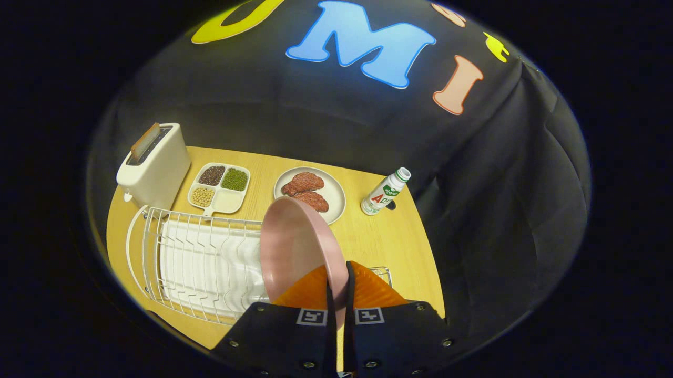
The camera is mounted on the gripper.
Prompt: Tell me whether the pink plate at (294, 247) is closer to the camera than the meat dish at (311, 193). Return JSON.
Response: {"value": true}

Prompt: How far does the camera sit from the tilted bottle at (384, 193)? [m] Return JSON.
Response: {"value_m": 0.439}

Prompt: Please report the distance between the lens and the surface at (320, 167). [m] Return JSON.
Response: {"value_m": 0.590}

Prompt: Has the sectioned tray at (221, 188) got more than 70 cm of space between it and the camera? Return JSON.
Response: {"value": false}

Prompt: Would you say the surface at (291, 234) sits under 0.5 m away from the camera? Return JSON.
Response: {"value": true}

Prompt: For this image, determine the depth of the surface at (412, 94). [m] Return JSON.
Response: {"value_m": 0.412}

